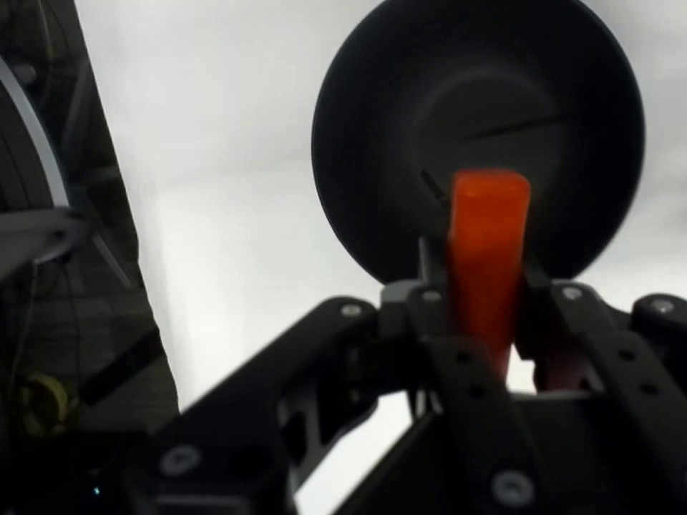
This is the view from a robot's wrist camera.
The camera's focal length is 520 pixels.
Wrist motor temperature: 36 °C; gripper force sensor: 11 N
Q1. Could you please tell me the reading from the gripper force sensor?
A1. The gripper force sensor reads 11 N.

Q2. Given pixel (217, 55) and the bowl at (368, 144), return the one farther from the camera.
A2. pixel (217, 55)

Q3. Tell me the distance between the camera and pixel (474, 68). (in inches) Number only.
A3. 12.4

Q4. How far would I have to move to get from pixel (434, 86) to pixel (283, 320) in a straight line, in inches? Number only.
A4. 8.4

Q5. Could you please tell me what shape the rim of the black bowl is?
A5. The rim of the black bowl is round.

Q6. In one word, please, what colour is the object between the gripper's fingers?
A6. Orange

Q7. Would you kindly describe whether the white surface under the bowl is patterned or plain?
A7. The white surface looks plain, with no printed pattern.

Q8. How far into the scene is pixel (587, 185), counting from the camera, in inches? Number only.
A8. 11.2

